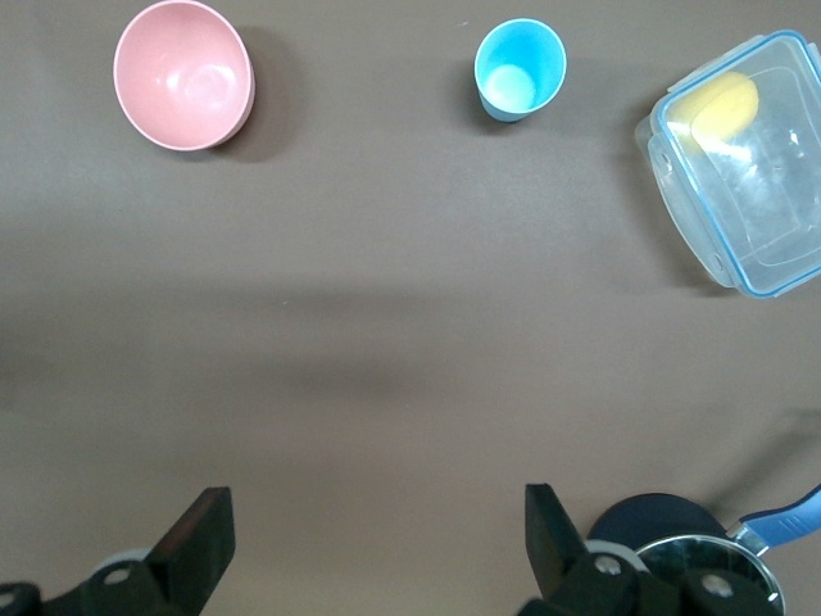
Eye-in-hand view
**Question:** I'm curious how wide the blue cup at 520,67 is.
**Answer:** 87 mm

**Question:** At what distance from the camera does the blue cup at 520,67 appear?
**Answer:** 483 mm

